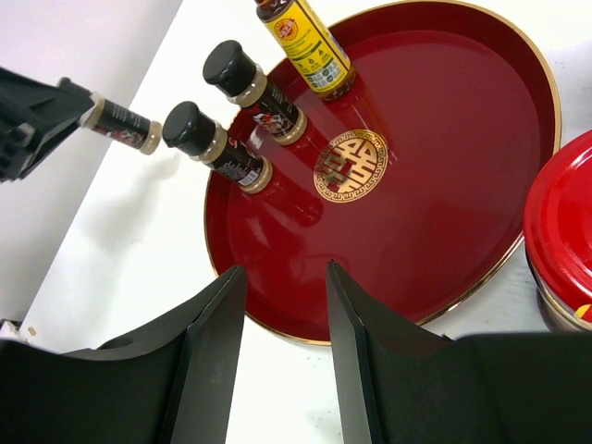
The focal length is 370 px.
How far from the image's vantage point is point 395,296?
0.827ft

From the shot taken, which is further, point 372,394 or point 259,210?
point 259,210

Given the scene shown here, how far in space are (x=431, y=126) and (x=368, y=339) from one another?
25.1 cm

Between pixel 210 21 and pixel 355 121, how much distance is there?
38.1 cm

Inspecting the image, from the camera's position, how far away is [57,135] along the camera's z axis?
35.9cm

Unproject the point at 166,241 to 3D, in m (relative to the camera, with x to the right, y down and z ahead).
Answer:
(-0.154, 0.020, 0.430)

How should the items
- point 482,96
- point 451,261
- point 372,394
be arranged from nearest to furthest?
point 372,394, point 451,261, point 482,96

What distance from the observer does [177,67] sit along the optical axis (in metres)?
0.58

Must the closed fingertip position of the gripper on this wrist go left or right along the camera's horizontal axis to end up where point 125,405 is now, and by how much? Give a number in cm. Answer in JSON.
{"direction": "left", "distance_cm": 2.0}

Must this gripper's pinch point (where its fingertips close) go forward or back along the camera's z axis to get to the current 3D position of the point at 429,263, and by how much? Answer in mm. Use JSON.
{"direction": "forward", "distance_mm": 98}

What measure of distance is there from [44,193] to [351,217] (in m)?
0.58

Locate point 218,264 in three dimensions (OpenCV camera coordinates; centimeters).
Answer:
(-7.3, 3.6, 33.6)

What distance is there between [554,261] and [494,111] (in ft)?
0.66

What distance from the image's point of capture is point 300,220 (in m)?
0.33

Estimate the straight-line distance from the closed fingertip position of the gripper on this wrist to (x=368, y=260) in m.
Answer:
0.14

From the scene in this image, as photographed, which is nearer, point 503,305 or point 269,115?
point 503,305

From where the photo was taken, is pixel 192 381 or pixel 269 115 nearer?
pixel 192 381

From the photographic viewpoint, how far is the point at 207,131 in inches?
11.75

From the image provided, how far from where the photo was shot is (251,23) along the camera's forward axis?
0.50 meters

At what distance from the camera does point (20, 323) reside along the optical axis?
609 millimetres

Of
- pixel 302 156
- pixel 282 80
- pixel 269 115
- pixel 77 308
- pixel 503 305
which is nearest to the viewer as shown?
pixel 503 305

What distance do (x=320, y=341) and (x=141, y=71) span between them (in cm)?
66.1

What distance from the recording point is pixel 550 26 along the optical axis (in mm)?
261

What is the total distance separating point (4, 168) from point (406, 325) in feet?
1.16

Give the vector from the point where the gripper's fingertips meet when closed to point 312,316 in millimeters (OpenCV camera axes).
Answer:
(16, 52, 133)

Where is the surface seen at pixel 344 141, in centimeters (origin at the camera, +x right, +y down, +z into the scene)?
(4.2, -7.6, 32.8)

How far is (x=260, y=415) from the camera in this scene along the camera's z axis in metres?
0.28
